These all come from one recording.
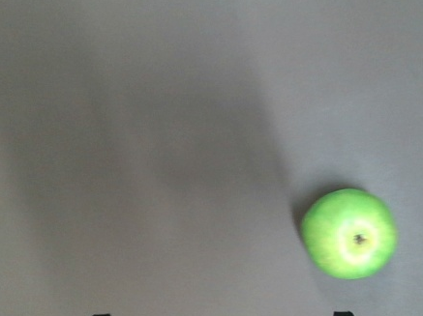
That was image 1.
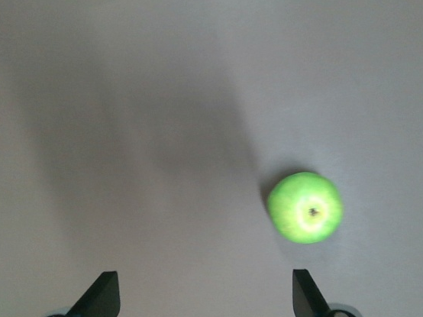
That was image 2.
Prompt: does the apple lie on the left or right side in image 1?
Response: Right.

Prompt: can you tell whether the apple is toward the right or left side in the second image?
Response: Right.

